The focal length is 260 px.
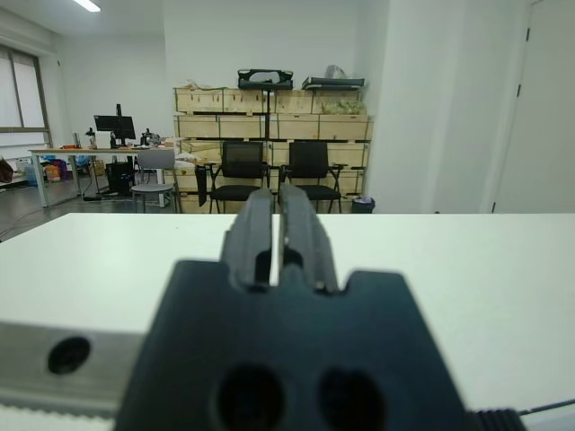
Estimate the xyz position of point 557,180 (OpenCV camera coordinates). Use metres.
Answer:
(1.942, -0.255, 1.753)

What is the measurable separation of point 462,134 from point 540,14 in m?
0.99

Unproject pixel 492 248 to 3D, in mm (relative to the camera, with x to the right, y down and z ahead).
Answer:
(405, 58, 486)

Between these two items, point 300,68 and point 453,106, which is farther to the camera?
point 300,68

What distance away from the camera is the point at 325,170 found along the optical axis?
8.747ft

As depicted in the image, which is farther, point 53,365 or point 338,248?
point 338,248

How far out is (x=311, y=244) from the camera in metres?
0.08

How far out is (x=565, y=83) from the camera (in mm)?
1686

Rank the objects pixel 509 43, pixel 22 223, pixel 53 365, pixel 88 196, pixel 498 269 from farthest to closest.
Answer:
pixel 88 196 > pixel 22 223 > pixel 509 43 > pixel 498 269 > pixel 53 365

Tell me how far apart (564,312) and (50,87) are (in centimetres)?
647.5

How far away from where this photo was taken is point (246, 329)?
5.0 centimetres

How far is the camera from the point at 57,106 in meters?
4.63

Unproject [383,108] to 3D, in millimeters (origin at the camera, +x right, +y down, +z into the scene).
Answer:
(1028, -1029, 2495)

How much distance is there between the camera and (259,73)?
283.8cm

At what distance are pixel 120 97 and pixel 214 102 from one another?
261.5 centimetres

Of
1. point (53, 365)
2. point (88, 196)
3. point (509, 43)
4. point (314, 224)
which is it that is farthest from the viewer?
point (88, 196)

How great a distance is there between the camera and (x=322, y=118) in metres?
2.78

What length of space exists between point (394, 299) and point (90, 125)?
5887 millimetres

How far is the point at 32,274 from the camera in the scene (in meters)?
0.38

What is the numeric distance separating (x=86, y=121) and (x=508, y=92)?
5.88 meters

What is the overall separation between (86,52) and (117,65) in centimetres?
60.5

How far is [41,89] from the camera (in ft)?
14.86

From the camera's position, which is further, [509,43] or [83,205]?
[83,205]
